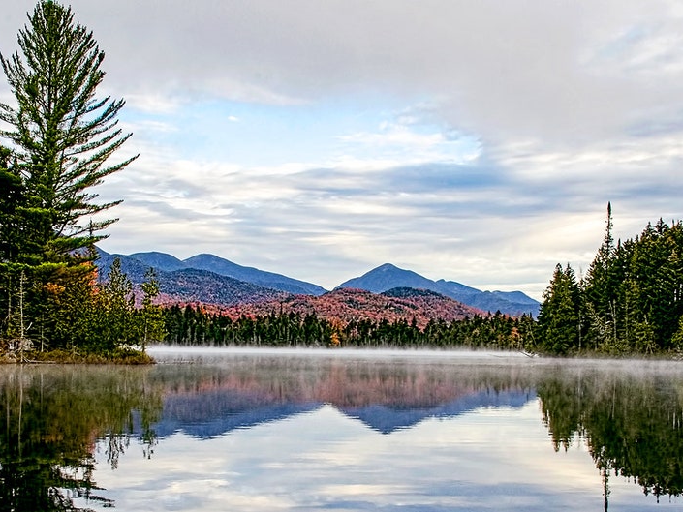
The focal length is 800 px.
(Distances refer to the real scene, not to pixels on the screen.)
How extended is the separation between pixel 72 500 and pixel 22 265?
4698cm

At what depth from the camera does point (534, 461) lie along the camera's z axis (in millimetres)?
17051

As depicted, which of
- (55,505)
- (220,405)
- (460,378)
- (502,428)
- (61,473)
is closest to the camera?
(55,505)

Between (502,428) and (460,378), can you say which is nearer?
(502,428)

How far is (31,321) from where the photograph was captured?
57.7 meters

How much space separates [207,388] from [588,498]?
23.9m

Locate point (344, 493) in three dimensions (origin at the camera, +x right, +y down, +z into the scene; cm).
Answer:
(5, 395, 1337)

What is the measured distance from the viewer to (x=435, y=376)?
1907 inches

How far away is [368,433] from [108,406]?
29.4 feet

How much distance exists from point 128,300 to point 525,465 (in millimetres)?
51877

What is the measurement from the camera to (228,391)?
111ft

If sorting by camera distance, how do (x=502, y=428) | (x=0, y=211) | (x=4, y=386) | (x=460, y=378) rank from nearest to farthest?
(x=502, y=428), (x=4, y=386), (x=460, y=378), (x=0, y=211)

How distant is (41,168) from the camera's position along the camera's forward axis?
57.7 meters

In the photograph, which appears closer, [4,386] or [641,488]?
[641,488]

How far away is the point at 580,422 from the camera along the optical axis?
929 inches

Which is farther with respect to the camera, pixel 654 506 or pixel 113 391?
pixel 113 391

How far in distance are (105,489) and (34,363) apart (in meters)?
45.5

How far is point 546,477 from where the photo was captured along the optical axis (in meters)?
15.2

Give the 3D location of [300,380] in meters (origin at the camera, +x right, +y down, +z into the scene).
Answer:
(-2.17, 6.68, 42.92)

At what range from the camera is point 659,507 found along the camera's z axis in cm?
1265

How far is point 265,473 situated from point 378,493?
252 centimetres

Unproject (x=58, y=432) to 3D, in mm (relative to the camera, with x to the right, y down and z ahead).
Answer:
(-6674, 4161, 19066)

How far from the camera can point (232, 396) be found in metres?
31.6
